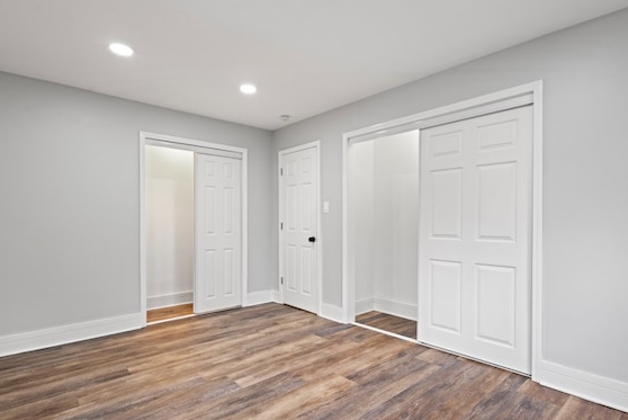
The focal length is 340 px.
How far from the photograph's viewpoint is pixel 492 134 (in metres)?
2.78

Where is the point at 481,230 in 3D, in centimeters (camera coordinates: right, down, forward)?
(141, 17, 283)

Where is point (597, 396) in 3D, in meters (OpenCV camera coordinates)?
(1.87, 1.23, 2.17)

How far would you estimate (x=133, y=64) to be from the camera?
117 inches

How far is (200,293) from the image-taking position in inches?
173

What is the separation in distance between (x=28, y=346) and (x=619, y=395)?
15.5 ft

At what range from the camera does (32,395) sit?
2355mm

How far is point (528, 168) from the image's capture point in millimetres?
2562

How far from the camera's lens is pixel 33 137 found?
128 inches

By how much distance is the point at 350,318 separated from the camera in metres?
3.95

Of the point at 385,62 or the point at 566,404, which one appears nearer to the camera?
the point at 566,404

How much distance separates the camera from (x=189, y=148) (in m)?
4.33

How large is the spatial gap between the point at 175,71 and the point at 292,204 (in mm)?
2227

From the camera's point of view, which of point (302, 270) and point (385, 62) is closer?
point (385, 62)

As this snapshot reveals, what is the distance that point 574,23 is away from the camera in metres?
2.31

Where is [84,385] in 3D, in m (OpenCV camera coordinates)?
(-1.69, 1.30, 2.49)

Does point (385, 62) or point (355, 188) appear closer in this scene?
point (385, 62)

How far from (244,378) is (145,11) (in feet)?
8.70

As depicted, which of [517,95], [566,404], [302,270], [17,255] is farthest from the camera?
[302,270]

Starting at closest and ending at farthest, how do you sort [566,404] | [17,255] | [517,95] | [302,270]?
[566,404]
[517,95]
[17,255]
[302,270]

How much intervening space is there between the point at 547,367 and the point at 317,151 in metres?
3.16

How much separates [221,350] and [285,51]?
106 inches

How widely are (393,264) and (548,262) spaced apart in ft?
6.89
